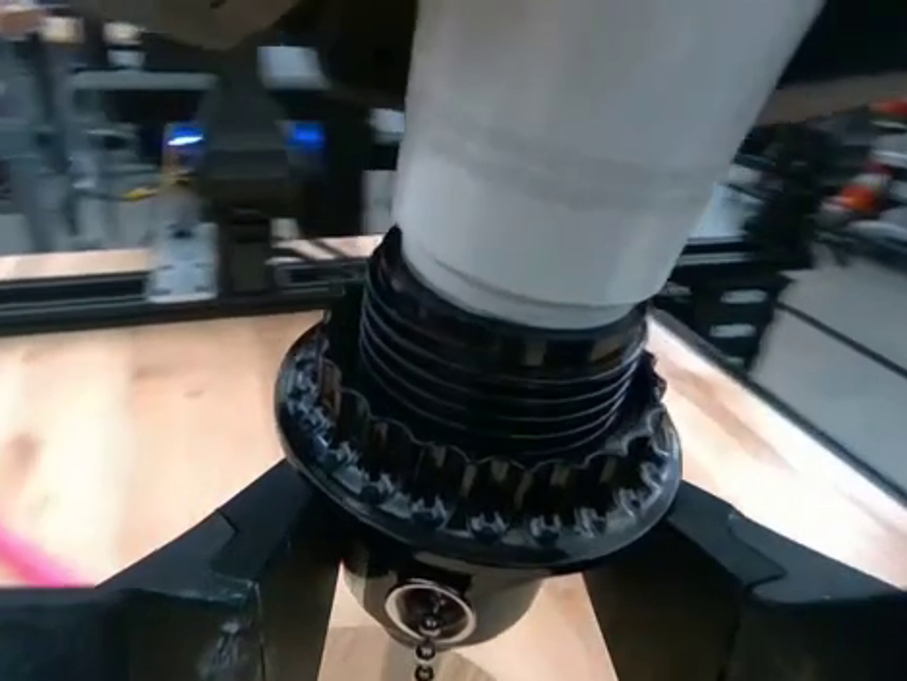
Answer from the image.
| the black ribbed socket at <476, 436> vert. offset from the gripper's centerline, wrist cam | up by 2 cm |
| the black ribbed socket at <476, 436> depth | 7 cm |
